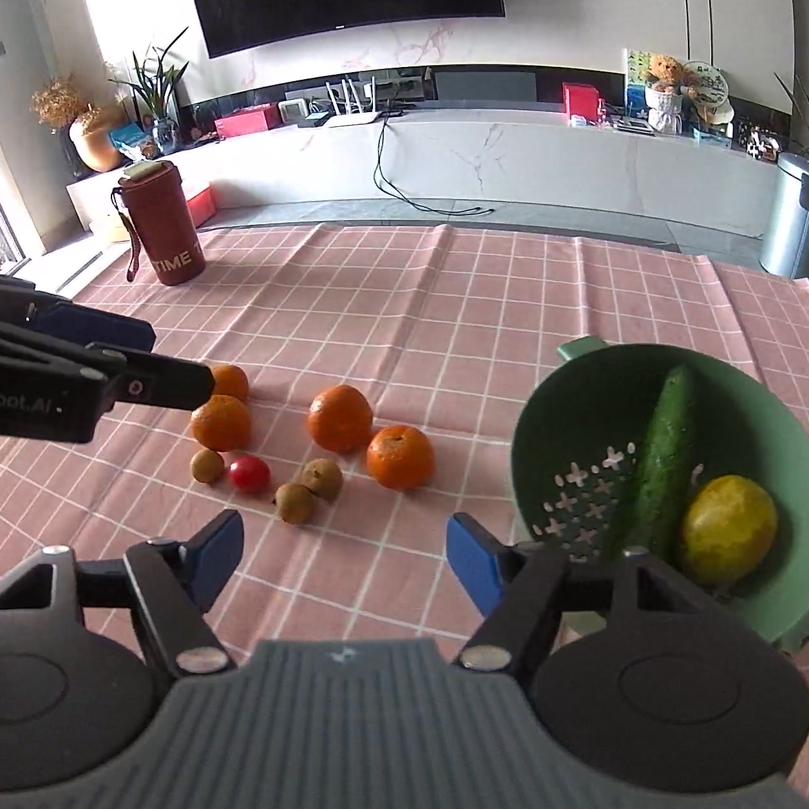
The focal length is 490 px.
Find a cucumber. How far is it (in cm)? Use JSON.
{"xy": [663, 462], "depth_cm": 22.6}
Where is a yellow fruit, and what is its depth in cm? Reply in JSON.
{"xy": [730, 527], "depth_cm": 18.8}
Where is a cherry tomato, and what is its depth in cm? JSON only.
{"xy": [248, 473], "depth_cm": 32.7}
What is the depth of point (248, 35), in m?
1.490
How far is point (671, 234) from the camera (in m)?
1.283
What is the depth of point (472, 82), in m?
1.532
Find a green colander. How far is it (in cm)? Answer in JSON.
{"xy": [540, 423], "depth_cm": 25.4}
